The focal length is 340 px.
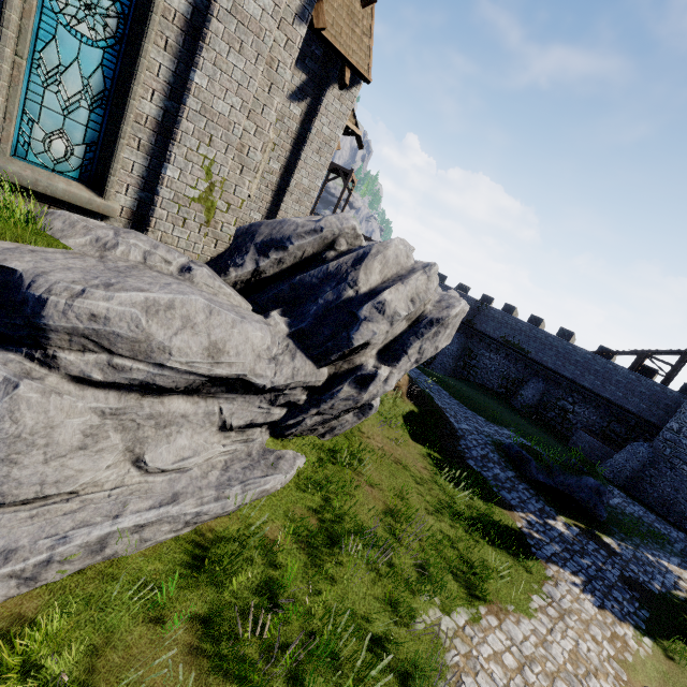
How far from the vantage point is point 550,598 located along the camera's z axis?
9039 millimetres

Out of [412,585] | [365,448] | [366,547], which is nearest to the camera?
[412,585]

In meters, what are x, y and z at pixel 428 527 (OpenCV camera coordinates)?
(2.27, 4.91, 9.16)

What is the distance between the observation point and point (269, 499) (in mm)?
6934

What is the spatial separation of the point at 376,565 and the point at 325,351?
4.54 m

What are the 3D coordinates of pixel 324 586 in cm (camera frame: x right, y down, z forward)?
(-33, 431, 609)

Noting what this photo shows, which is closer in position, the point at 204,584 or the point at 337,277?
the point at 204,584

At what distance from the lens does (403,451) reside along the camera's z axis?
12055 mm

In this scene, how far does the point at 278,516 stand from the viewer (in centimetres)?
676

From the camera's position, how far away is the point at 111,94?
529 centimetres

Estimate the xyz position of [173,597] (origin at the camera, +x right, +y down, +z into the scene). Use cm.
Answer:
(-236, 352, 476)

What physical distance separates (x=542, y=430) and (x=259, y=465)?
84.9ft

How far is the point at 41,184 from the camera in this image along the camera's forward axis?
5105mm

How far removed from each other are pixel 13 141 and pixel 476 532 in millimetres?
13043

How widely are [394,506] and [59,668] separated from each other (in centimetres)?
700

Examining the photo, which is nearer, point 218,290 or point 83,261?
point 83,261

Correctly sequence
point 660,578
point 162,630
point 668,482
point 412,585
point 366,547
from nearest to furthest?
1. point 162,630
2. point 412,585
3. point 366,547
4. point 660,578
5. point 668,482

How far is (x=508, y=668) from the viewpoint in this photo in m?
6.55

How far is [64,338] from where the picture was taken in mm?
3939

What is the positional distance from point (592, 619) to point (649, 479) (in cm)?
1724

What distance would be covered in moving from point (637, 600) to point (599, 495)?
4.51 metres

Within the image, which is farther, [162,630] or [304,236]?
[304,236]

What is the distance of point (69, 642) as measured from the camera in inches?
153
